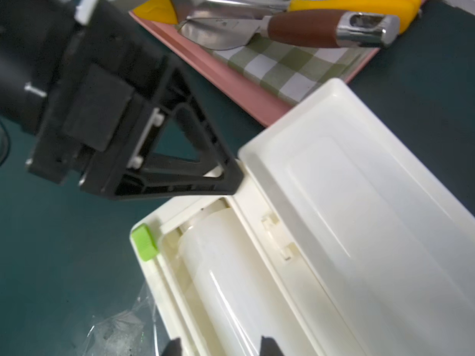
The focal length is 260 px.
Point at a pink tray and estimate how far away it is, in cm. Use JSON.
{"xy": [242, 95], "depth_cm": 28.2}
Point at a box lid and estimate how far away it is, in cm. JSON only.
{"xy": [398, 243], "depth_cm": 14.4}
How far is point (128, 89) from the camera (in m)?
0.104
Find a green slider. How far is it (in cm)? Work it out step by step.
Pixel: (143, 243)
Endpoints: (137, 226), (151, 259)
Span in the image = √((151 − 137)² + (259 − 226)²) = 36 px
Physical span ≈ 2.3 cm
Distance from the camera = focal length × physical span / span in the image = 260 × 2.3 / 36 = 16.6 cm
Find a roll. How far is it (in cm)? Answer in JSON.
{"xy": [222, 271], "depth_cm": 17.4}
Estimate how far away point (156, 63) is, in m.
0.108
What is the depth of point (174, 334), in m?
0.163
